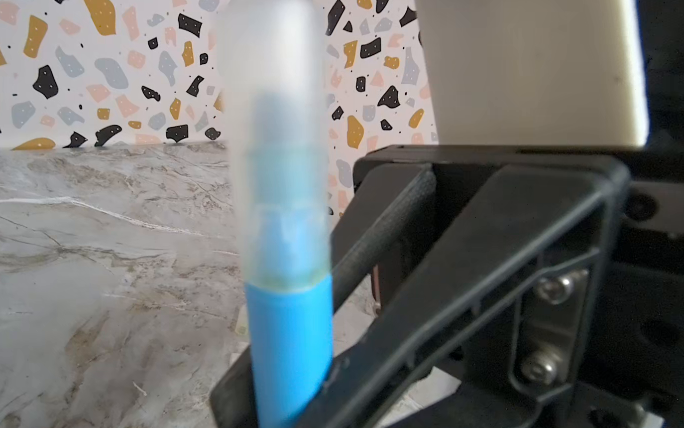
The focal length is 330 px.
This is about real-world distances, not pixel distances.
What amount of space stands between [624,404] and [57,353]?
0.383 meters

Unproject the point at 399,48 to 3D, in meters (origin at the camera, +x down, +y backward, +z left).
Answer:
(-0.282, -0.689, -0.100)

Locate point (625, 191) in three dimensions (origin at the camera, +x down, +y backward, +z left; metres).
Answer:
(-0.004, -0.077, -0.057)

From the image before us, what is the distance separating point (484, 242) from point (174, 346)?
13.86 inches

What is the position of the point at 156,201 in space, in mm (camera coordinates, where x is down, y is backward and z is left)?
(-18, -507, 293)

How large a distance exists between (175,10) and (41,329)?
0.539 metres

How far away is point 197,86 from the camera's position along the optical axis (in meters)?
0.714

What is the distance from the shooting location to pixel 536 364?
0.083m

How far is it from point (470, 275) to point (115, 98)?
0.694 meters

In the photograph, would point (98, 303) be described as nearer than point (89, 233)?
Yes

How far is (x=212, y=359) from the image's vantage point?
0.335 meters

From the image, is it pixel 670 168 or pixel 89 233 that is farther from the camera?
pixel 89 233

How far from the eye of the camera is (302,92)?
49 mm

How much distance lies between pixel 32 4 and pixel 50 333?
1.367ft

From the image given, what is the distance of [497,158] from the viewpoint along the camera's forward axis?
0.298 feet

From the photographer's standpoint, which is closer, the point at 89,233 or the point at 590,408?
the point at 590,408

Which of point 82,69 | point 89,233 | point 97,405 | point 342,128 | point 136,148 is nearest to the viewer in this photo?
point 97,405

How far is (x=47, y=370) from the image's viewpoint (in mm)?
253

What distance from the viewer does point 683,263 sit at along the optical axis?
8.1 cm

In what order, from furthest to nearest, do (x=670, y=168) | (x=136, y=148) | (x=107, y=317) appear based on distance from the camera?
1. (x=136, y=148)
2. (x=107, y=317)
3. (x=670, y=168)

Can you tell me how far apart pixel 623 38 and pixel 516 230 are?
0.142 feet

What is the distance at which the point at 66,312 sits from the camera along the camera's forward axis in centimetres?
30.2

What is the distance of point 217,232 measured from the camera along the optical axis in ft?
1.694
